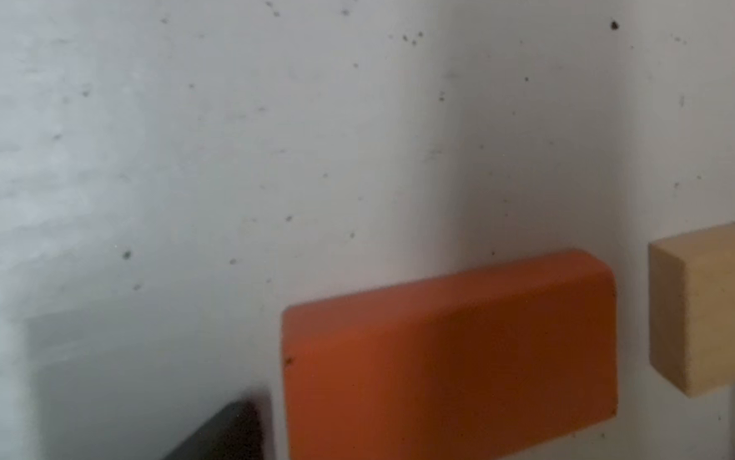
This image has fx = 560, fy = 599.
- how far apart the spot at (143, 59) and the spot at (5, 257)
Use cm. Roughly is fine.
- Around 3 cm
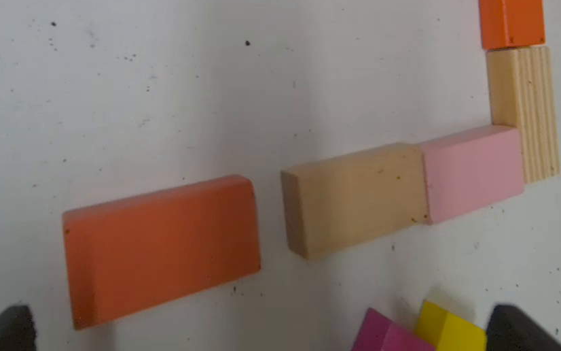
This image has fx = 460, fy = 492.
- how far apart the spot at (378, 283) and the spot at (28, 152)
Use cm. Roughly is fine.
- Around 15 cm
